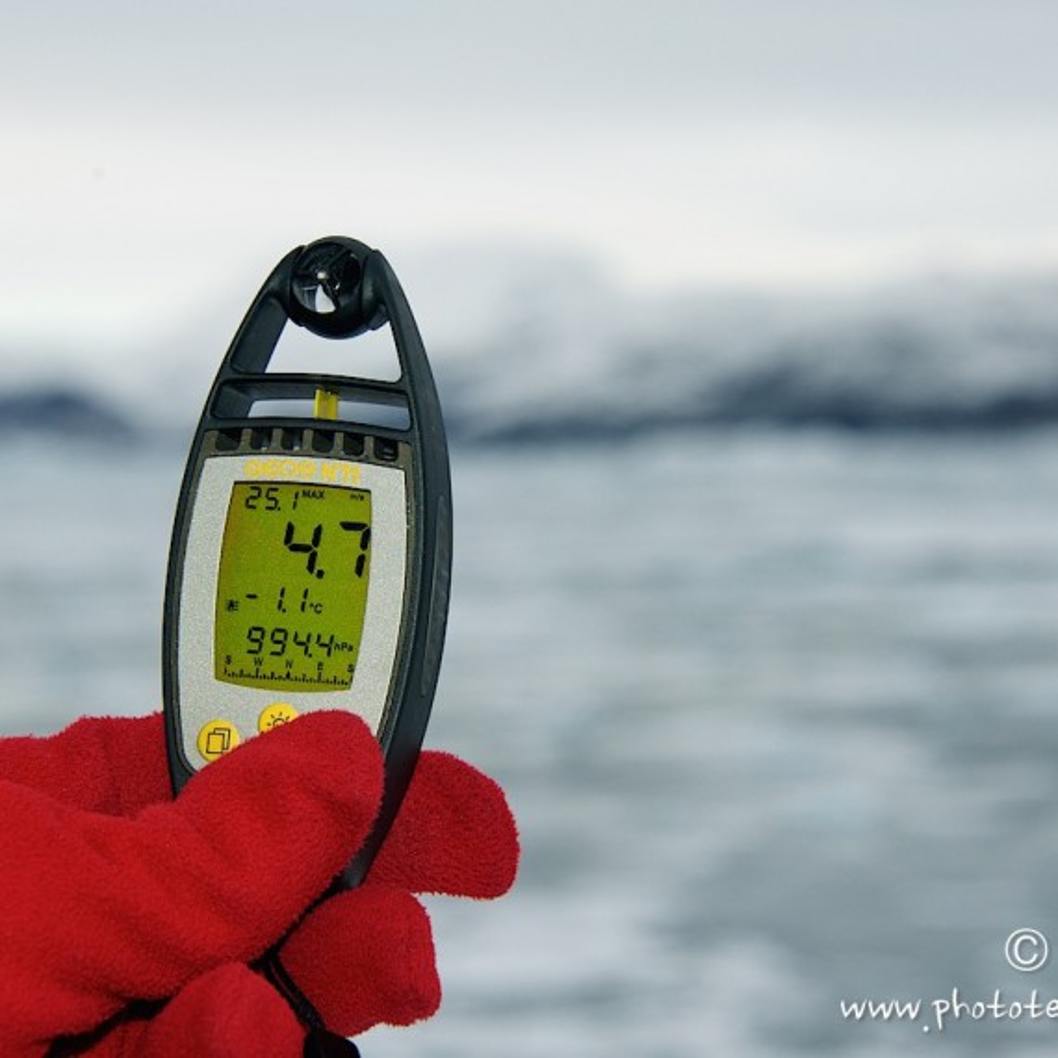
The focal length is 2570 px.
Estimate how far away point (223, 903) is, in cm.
46.5
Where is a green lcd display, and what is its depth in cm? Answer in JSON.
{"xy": [292, 585], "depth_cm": 55.2}
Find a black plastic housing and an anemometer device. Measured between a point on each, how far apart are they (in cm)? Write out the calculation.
Black plastic housing: at (414, 448), depth ≈ 54.4 cm
Anemometer device: at (314, 533), depth ≈ 55.5 cm
Difference in the image plane ≈ 2.9 cm
Depth difference = 55.5 - 54.4 = 1.1 cm
Total distance = √(difference in the image plane² + depth difference²) = √(2.9² + 1.1²) = 3.1 cm
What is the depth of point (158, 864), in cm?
46.3
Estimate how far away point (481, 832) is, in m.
0.530
